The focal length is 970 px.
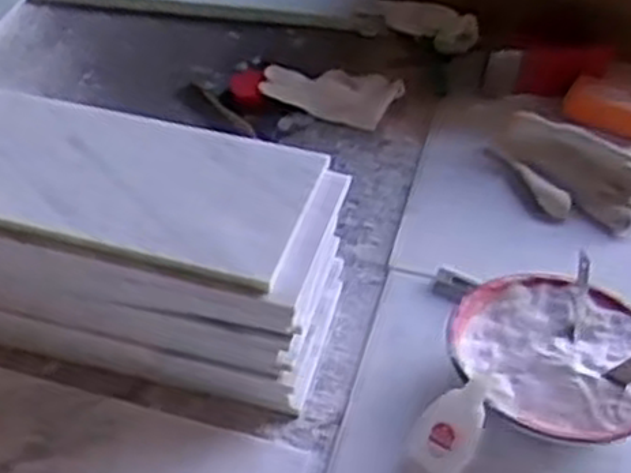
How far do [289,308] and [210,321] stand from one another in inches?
2.99

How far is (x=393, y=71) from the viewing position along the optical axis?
3.688 ft

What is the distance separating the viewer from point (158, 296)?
2.306 feet

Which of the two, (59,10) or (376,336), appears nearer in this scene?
(376,336)

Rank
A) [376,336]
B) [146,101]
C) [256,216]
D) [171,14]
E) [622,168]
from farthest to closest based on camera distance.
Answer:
[171,14], [146,101], [622,168], [376,336], [256,216]

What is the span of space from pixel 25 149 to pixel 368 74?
1.525 ft

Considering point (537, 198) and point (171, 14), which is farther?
point (171, 14)

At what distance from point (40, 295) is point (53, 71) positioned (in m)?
0.483

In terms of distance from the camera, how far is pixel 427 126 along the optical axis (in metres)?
1.065

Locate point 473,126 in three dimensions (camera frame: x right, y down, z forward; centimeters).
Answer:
(16.9, -11.8, 104.9)

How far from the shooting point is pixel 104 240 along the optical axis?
684 mm

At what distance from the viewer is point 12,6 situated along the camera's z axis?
1.216 meters

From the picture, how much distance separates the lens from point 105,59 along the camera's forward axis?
116.8 cm

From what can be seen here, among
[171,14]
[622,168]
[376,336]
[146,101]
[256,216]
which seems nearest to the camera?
[256,216]

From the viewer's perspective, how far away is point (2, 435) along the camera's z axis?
74.7cm

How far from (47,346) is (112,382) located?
0.062 metres

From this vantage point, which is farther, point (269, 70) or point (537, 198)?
point (269, 70)

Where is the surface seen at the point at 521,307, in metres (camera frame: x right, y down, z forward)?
(0.168, 0.058, 0.812)

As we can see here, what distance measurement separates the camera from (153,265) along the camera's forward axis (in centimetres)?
67.4

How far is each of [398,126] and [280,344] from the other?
41.9cm

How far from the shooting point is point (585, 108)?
1.057 m

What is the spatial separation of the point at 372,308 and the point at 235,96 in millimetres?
338

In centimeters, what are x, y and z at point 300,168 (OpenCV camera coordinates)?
(-1.2, -5.2, 74.7)
